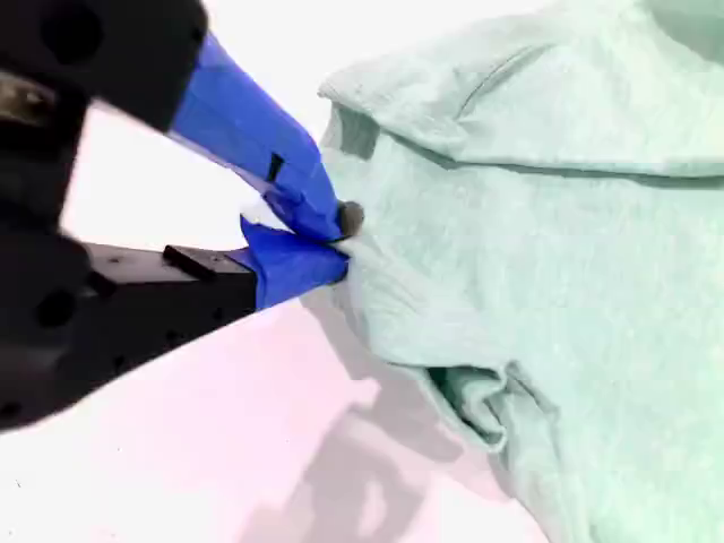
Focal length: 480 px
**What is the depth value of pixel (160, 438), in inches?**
I'd estimate 9.1 in.

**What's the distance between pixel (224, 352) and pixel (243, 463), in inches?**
Just about 2.5 in.

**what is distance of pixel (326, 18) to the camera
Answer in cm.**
I'd say 38.4 cm.

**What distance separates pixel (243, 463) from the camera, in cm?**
Close to 19.8 cm.

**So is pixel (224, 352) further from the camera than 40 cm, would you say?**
no

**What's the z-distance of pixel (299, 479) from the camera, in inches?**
7.1 in from the camera.

